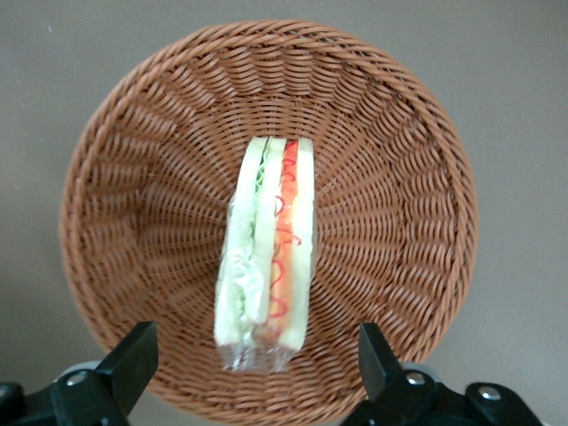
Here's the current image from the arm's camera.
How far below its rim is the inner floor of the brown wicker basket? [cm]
4.7
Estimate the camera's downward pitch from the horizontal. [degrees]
82
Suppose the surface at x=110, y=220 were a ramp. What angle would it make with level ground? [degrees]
60
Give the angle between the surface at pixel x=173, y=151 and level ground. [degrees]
2
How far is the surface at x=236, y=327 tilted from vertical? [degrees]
59
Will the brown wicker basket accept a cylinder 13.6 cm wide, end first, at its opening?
yes
